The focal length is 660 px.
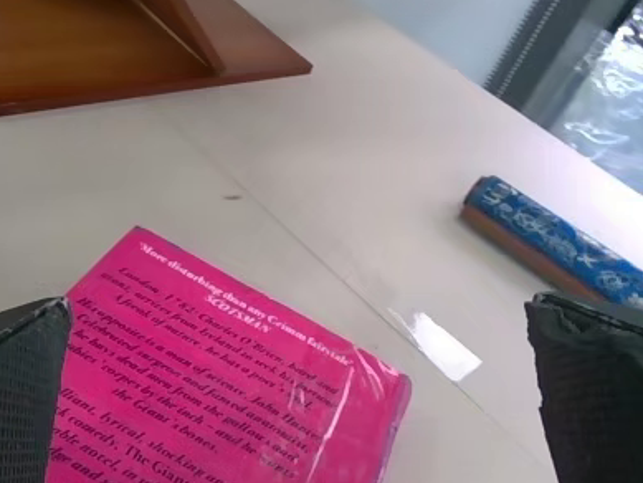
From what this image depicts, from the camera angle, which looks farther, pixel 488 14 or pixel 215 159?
pixel 488 14

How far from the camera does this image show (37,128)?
36.8 cm

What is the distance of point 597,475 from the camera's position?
84 mm

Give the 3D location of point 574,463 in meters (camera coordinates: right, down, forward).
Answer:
(0.033, 0.029, 0.089)

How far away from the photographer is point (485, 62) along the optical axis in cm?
85.9

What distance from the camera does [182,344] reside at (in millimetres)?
268

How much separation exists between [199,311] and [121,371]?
4.9 centimetres

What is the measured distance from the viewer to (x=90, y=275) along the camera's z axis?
0.893 ft

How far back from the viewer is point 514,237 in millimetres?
446

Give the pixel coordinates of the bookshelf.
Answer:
(100, 7)

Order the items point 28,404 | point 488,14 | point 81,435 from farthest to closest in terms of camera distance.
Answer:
1. point 488,14
2. point 81,435
3. point 28,404

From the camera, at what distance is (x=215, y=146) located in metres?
0.424

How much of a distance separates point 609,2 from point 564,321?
0.874m

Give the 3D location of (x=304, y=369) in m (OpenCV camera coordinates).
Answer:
(-0.008, 0.057, 0.287)

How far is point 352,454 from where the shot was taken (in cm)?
26.4

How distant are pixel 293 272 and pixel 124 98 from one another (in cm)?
17.3

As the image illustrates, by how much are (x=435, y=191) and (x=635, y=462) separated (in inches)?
16.13

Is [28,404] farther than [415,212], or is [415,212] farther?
[415,212]
